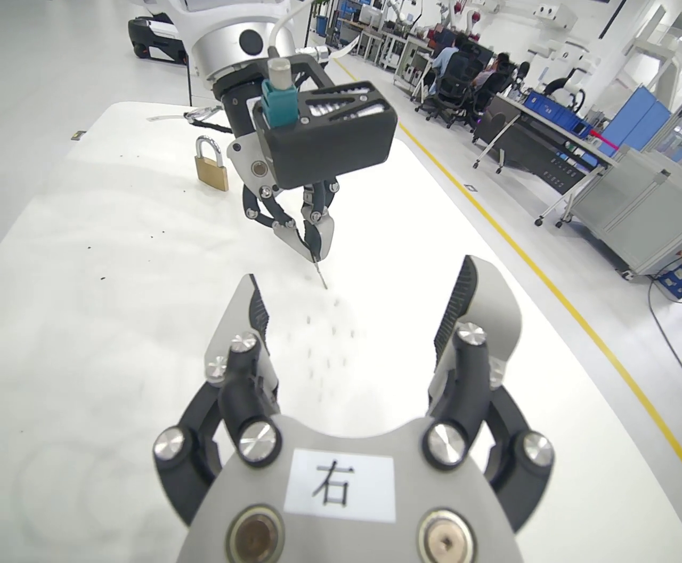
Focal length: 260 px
The brass padlock at 212,171 from the key at 321,272, distance (meters)? Tell me briefly.
Answer:
Looks like 0.197 m.
distance pixel 354,378 and pixel 486,59
(Unit: meters) Answer in a sentence.
Answer:
I get 5.328 m.
Depth estimate for the key at 321,272, please. (Unit: meters) Answer in a sentence.
Answer:
I'd say 0.282 m.
checking depth order, the brass padlock at 212,171 or pixel 506,88 nearer the camera? Answer in a sentence.
Answer:
The brass padlock at 212,171 is in front.
If you stretched a string from pixel 121,124 straight to pixel 149,316, how long would it be (meters)? Tell me briefly.
Answer:
Estimated: 0.387 m.
Estimate the distance between the camera and pixel 577,387. (Unit: meters) Tell me briefly.
Answer:
Roughly 0.257 m.
